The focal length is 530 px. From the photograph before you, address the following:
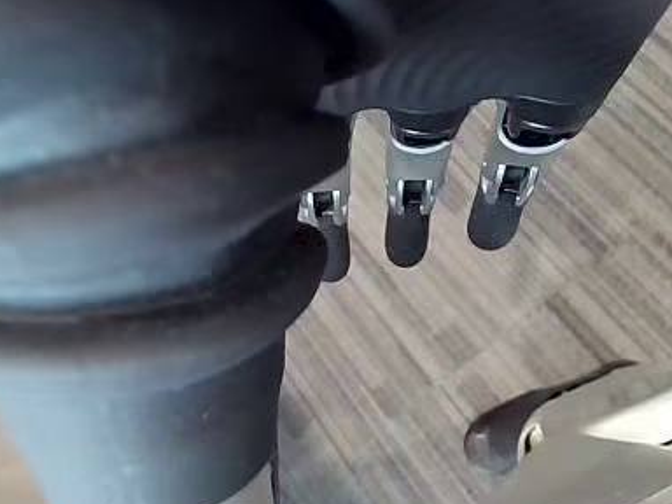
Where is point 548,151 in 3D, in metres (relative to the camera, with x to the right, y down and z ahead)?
(0.057, -0.027, 0.142)

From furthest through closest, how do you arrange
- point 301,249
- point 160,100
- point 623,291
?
point 623,291 → point 301,249 → point 160,100

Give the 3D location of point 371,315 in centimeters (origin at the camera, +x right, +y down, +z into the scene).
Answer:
(4.2, 7.4, 60.0)

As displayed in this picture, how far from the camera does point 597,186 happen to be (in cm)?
54.5

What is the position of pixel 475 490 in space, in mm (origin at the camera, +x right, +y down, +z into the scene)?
(145, 248, 525)

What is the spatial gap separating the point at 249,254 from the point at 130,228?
0.050ft

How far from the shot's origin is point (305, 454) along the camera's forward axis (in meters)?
0.593

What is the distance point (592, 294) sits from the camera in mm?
525

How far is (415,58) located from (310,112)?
2.6 cm

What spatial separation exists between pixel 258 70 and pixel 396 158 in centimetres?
10.5

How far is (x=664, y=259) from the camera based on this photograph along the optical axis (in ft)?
1.675

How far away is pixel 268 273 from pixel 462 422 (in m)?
0.529

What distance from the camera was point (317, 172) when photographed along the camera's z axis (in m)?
0.066

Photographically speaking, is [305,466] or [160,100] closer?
[160,100]

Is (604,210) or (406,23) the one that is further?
(604,210)

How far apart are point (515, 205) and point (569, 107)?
6.3 cm

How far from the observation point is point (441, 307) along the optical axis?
0.574 metres

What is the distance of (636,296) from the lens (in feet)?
1.679

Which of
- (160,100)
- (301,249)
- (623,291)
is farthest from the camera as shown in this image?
(623,291)

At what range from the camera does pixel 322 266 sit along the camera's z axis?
0.076 m

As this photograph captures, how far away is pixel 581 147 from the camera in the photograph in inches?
21.96

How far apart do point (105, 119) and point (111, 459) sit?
1.50 inches
